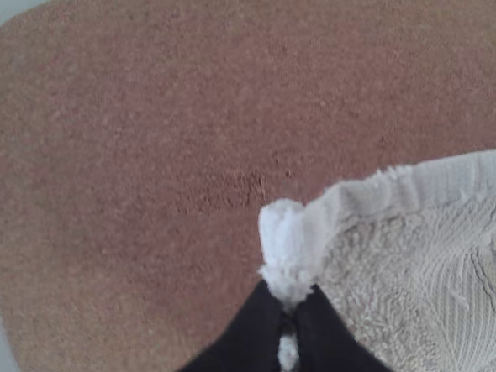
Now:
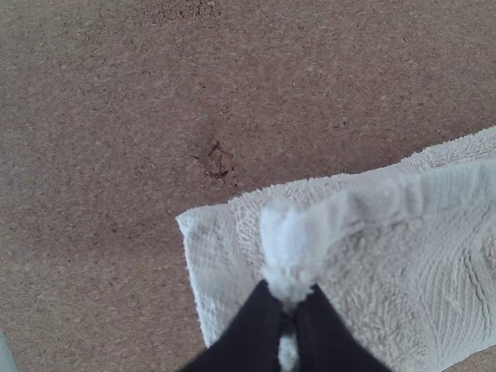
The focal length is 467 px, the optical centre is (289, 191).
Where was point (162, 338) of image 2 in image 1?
out of view
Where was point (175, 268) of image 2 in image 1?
out of view
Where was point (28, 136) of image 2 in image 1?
[77, 319]
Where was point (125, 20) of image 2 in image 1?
[168, 205]
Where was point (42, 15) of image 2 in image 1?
[70, 183]
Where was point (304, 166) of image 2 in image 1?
hidden
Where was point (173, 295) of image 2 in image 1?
out of view
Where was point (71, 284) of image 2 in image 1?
out of view
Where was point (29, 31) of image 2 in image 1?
[58, 201]
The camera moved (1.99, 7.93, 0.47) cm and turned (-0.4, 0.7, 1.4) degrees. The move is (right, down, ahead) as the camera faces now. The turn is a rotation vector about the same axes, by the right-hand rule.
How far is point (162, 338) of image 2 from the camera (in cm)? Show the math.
Match in image 1: out of view, so can't triangulate
Depth ~ 17.2 cm
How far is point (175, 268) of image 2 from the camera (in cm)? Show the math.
Match in image 1: out of view, so can't triangulate
Depth ~ 17.4 cm
